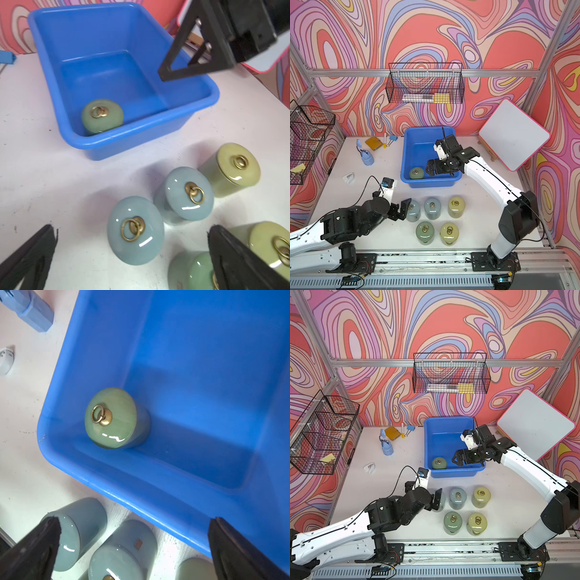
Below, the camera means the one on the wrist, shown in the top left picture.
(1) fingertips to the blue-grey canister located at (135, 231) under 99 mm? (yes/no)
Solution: no
